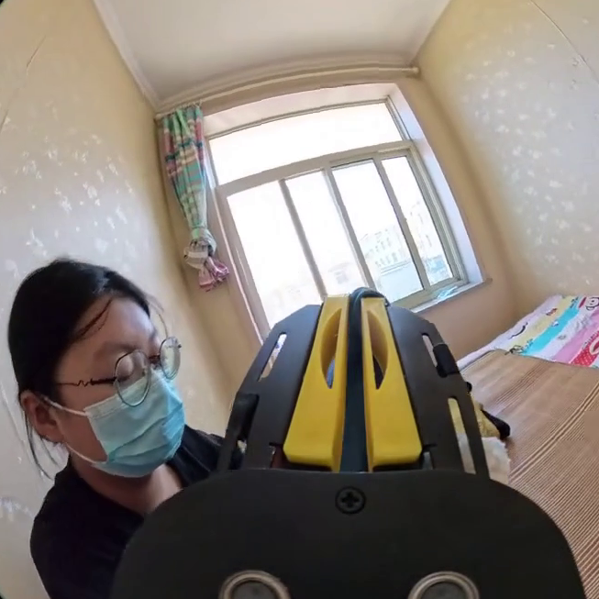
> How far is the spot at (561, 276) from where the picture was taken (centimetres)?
around 118.6 cm
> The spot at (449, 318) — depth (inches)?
around 67.3 in
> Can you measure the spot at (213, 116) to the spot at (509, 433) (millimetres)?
around 2636 mm
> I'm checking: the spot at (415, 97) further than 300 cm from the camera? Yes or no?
no
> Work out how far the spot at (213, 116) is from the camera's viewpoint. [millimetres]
around 1740 mm
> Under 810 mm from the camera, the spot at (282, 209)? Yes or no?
no
